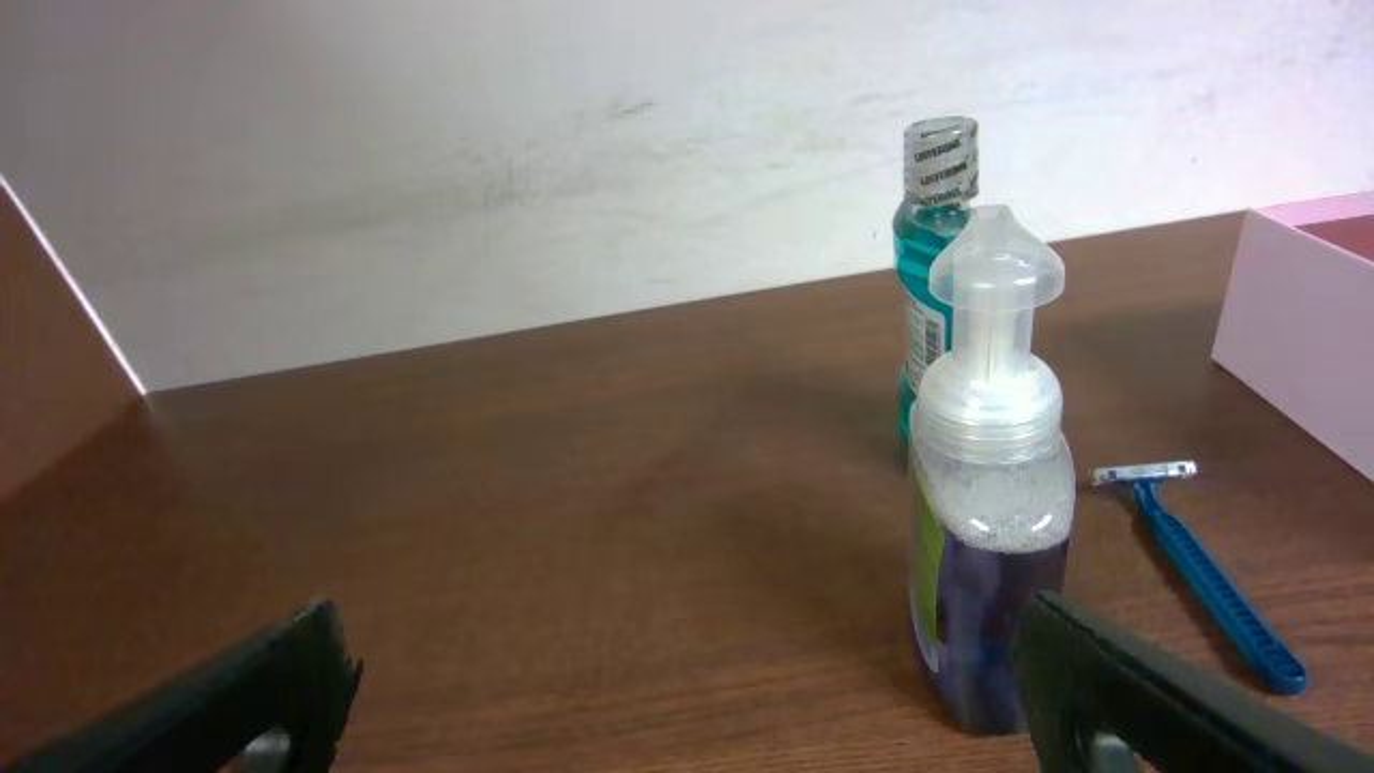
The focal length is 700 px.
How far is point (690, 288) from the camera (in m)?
0.637
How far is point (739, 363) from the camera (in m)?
0.507
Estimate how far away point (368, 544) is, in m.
0.392
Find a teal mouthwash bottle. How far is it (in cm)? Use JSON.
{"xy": [941, 138], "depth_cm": 31.0}
